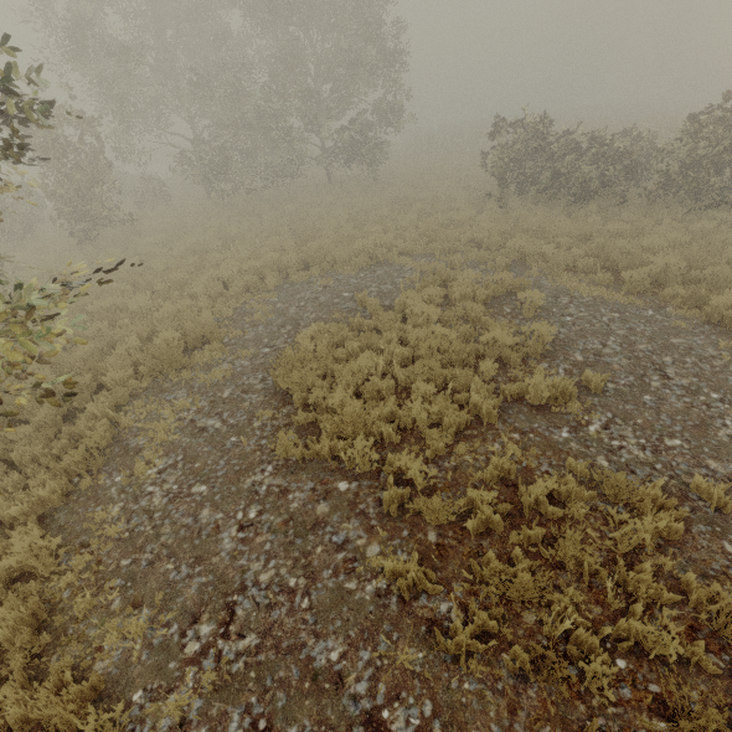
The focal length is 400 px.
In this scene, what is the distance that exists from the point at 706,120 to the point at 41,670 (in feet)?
67.2

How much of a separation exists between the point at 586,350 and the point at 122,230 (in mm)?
20366

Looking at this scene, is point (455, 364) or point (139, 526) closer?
point (139, 526)

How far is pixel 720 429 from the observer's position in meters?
5.91

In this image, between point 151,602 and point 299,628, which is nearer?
point 299,628

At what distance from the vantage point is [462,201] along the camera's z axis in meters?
17.9

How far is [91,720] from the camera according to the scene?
3.42 meters

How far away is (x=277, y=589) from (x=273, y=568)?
10.8 inches

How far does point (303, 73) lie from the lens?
75.9 feet

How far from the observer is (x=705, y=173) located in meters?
13.2

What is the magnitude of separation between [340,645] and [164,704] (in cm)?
171

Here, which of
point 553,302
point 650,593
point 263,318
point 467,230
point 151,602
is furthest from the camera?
point 467,230

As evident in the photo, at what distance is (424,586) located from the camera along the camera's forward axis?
4363mm

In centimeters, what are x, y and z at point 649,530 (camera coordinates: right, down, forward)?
(305, 177, 424)

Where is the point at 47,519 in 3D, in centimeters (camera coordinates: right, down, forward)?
(-464, 223, 579)

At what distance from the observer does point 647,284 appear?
9654mm

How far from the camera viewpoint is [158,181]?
83.8 ft

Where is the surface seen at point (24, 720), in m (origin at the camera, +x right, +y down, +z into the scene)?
(-3.16, 3.28, 3.66)

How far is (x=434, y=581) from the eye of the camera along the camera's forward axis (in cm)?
448

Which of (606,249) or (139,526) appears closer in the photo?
(139,526)

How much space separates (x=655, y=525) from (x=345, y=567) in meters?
3.44

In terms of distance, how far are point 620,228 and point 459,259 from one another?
16.8ft

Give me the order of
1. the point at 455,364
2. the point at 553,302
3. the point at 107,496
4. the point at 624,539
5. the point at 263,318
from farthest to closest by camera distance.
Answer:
the point at 263,318
the point at 553,302
the point at 455,364
the point at 107,496
the point at 624,539
